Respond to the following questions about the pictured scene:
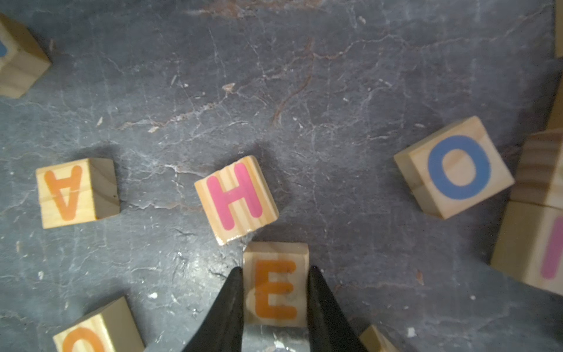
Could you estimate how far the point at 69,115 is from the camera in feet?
0.38

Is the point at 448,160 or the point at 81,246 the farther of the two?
the point at 81,246

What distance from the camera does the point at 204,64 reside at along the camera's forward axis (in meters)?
0.11

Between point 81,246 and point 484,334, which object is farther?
point 81,246

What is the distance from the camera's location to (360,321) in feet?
0.32

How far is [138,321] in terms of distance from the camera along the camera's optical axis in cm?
10.9

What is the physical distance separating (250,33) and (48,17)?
4.93 inches

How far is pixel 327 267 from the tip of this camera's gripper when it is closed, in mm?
26

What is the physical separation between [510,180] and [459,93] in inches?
1.63

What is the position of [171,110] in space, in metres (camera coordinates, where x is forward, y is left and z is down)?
(0.109, 0.058, -0.031)

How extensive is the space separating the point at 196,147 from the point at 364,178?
0.292ft

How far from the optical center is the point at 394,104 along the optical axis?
9.7cm

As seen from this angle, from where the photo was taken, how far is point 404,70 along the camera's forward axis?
0.10 meters

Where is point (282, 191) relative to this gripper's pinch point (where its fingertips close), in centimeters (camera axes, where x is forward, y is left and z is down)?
(0.7, -0.2, -4.1)

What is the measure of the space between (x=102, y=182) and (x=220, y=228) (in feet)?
0.23

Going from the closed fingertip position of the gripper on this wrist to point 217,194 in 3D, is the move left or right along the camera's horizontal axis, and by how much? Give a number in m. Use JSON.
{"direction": "left", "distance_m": 0.028}

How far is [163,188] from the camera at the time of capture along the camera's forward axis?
109 millimetres

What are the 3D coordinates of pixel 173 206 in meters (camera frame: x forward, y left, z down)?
(0.109, 0.057, 0.018)

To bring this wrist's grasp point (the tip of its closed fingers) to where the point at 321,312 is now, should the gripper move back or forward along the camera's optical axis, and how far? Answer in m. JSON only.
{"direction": "back", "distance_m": 0.030}

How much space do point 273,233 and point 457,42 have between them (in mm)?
125

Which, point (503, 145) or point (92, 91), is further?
point (92, 91)

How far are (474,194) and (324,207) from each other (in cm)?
6.1

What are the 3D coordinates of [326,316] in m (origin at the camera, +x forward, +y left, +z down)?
(0.063, -0.016, 0.044)

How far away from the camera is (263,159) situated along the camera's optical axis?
104 mm

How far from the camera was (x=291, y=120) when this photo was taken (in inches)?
4.03
